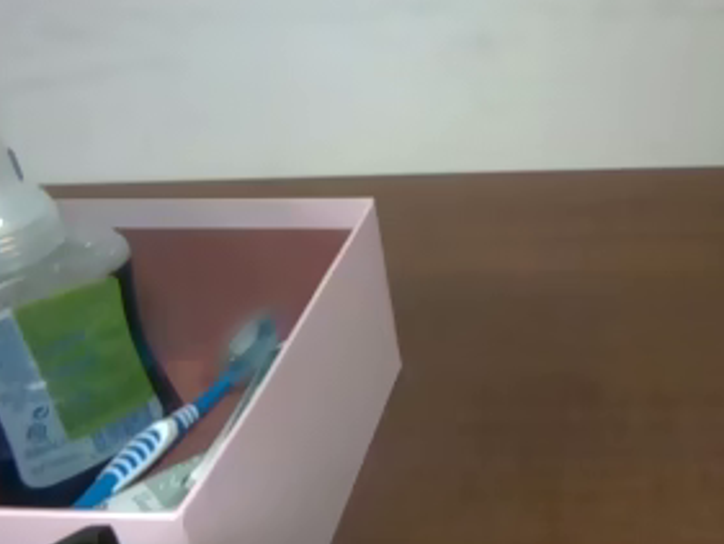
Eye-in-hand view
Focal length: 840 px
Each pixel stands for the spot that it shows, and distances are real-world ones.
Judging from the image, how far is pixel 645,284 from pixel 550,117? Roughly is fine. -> 18 centimeters
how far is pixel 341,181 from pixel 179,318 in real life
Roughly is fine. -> 23 centimeters
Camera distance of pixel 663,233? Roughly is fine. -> 50 centimeters
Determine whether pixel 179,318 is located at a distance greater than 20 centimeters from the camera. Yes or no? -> Yes
